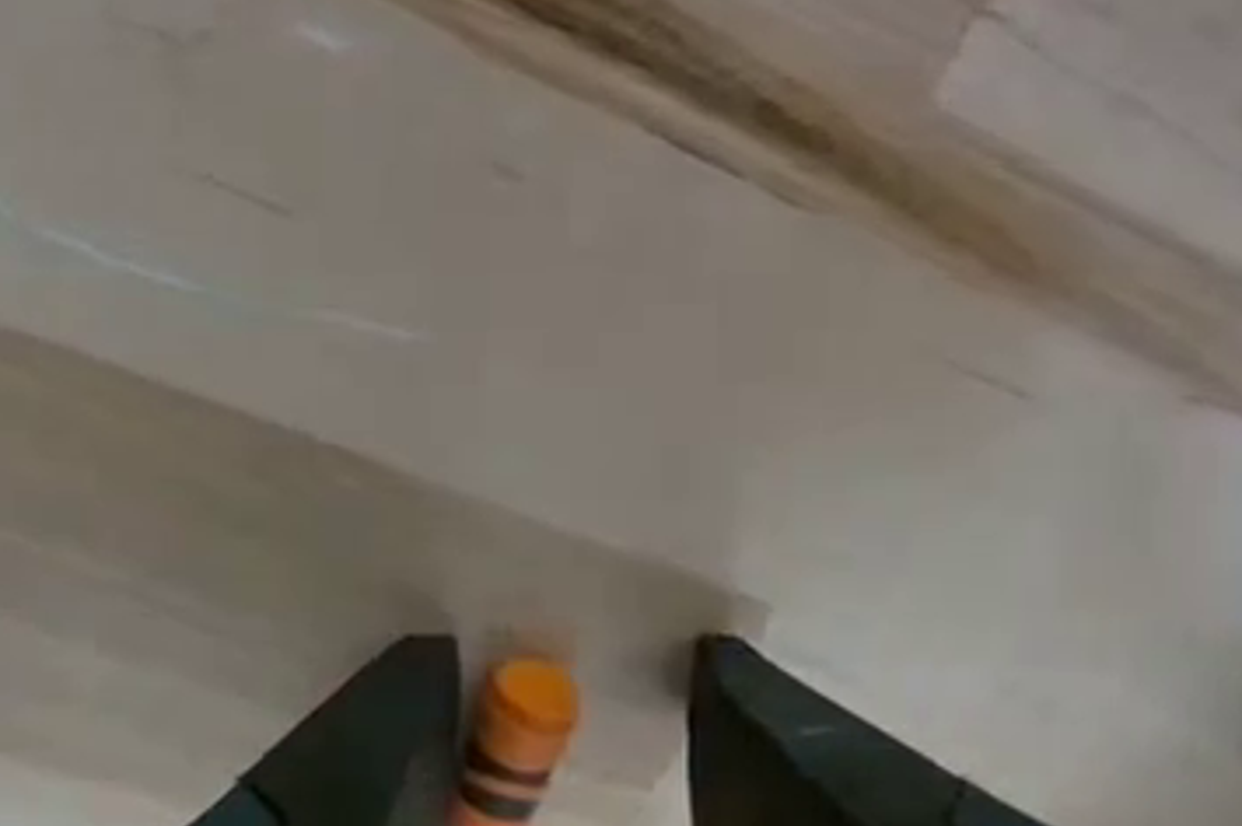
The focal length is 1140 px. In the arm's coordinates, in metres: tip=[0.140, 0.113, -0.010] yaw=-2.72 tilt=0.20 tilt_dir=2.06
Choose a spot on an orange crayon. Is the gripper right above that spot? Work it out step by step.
Orange crayon: at (495, 771)
Where the gripper would land: (588, 699)
Error right in the image ≈ -0.008 m
Error up in the image ≈ -0.004 m
Image right, in the arm's axes = (cos(yaw), sin(yaw)) = (cos(-2.72), sin(-2.72)) = (-0.912, -0.409)
Image up, in the arm's axes = (-sin(yaw), cos(yaw)) = (0.409, -0.912)
Move = error right × image right + error up × image up = -0.008 × (-0.912, -0.409) + (-0.004) × (0.409, -0.912) = (0.006, 0.007) m
New position = tip + move = (0.140, 0.113) + (0.006, 0.007) = (0.146, 0.120) m
Distance to move = √(0.006² + 0.007²) = 0.009 m
Lined up (within 0.02 m)? 0.009 < 0.02, so yes
